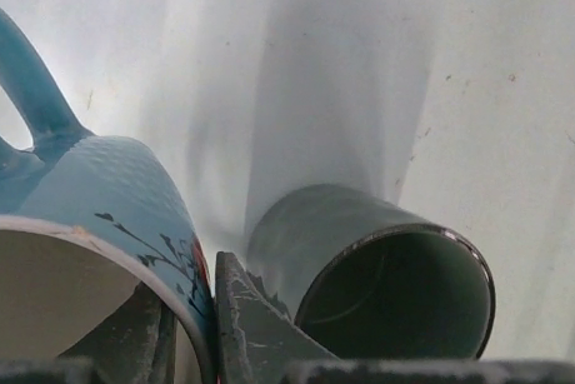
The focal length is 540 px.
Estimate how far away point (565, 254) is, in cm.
33.4
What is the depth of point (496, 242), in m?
0.321
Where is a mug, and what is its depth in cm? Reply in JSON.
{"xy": [373, 277], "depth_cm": 29.8}
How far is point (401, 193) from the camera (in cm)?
30.0
